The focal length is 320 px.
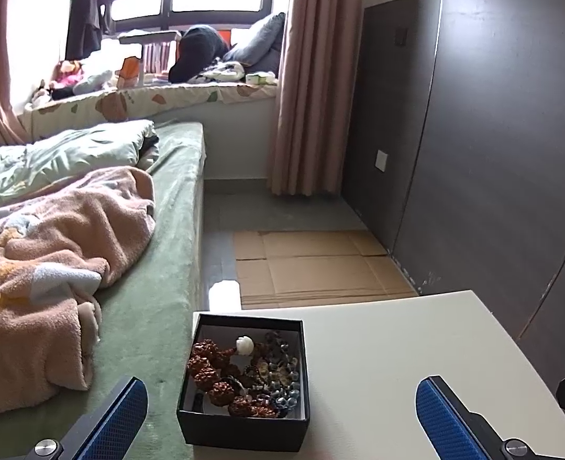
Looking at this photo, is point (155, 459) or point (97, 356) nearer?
point (155, 459)

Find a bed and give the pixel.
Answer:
(152,339)

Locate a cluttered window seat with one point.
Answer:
(152, 93)

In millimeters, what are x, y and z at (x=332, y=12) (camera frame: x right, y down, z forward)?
(248, -1112, 1347)

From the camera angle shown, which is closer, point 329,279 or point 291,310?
point 291,310

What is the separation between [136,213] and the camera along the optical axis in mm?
505

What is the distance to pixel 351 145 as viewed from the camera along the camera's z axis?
1783 mm

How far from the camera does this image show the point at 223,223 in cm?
155.0

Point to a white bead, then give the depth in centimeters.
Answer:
(244, 344), 27.9 centimeters

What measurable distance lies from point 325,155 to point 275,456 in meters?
1.67

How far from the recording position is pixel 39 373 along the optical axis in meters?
0.22

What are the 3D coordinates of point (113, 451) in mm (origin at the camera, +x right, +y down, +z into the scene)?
(-49, 61, 67)

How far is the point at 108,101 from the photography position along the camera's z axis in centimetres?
146.5

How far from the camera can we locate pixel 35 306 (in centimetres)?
26.6

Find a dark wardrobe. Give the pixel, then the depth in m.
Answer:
(513,156), 0.704 m

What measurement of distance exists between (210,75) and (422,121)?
1.19 metres

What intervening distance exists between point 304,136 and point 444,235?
3.021 feet

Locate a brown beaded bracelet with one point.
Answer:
[220,376]

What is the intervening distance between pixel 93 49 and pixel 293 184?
167.0 centimetres

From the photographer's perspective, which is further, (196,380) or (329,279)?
(329,279)

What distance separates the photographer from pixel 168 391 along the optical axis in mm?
280

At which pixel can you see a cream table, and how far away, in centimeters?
[408, 392], 29.8 centimeters

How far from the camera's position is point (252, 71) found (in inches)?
67.32
